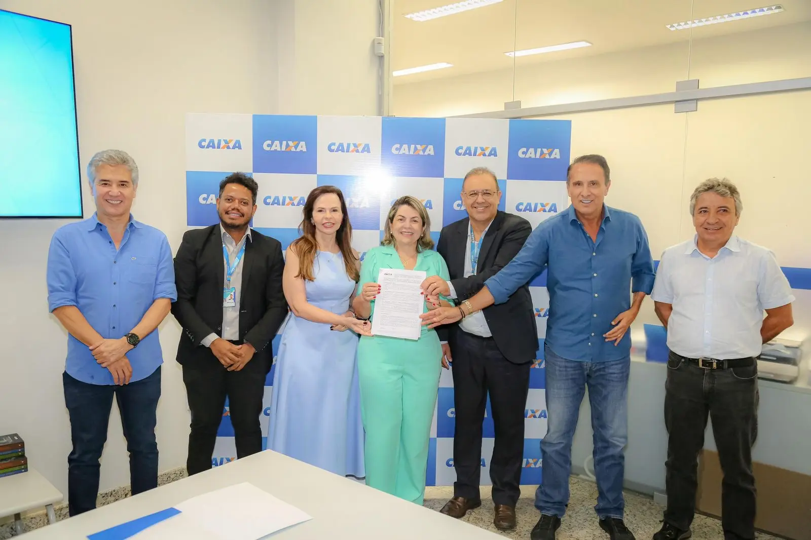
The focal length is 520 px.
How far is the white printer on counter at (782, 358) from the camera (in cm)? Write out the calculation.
Edge pixels: (757, 360), (801, 360)
Actual size ≈ 26.7 cm
Size in the image = 801 − 757 = 44 px
Depth = focal length × actual size ÷ size in the image = 520 × 26.7 ÷ 44 = 315.5 cm
